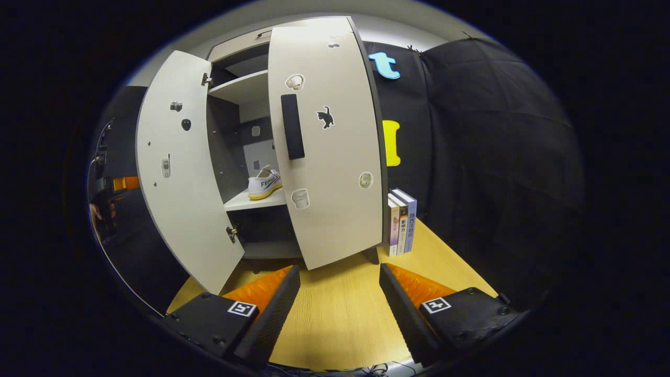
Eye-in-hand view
What's the distance to the shoe cabinet located at <245, 89> from the camera position?
(A) 271 mm
(B) 169 mm
(C) 433 mm
(D) 693 mm
C

depth from camera for the wooden floor located at <340, 314>
(A) 358 mm
(B) 216 mm
(C) 593 mm
(D) 982 mm
A

The spot at pixel <325, 109> — depth?
(A) 701 mm
(B) 1417 mm
(C) 347 mm
C

The spot at pixel <442, 175> is less than 1700 mm from camera, true?
(A) No
(B) Yes
B

I want to know how far the wooden floor located at <340, 314> is from the shoe cabinet located at <245, 89>.
(A) 619 mm
(B) 906 mm
B

How far back is the spot at pixel <423, 201> relative to the spot at pixel <221, 246>, as seen by the camera?
(A) 402 mm
(B) 699 mm
B

Compared to the spot at pixel <330, 304>, how much farther from the lens is the spot at pixel <371, 250>?
(A) 164 mm
(B) 510 mm
(C) 240 mm
(D) 350 mm
A

